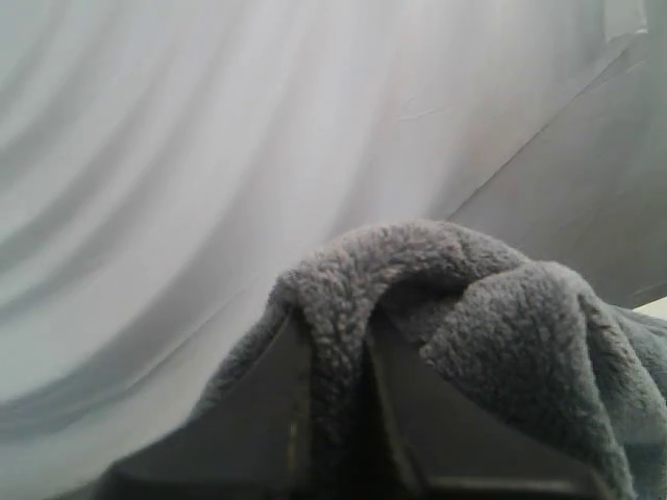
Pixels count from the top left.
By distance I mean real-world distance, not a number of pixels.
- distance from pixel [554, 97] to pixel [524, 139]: 9.3 centimetres.
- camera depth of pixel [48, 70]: 92.7 centimetres.
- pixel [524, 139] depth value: 103.1 centimetres.
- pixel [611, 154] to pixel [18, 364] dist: 133.0 centimetres.
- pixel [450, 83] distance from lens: 98.1 centimetres.
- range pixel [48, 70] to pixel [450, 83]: 73.5 centimetres.
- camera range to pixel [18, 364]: 113.3 centimetres.
